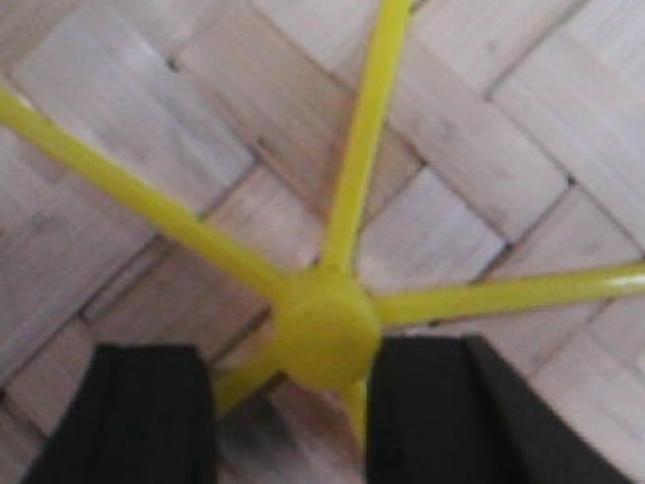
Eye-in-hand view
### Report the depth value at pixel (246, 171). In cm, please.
13.3 cm.

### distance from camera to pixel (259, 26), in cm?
13.4 cm.

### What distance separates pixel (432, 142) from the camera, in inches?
5.3 in.

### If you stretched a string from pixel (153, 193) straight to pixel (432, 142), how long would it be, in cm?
4.0 cm.

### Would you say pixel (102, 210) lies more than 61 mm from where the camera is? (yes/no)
Yes.

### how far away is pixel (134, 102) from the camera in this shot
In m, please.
0.133 m.

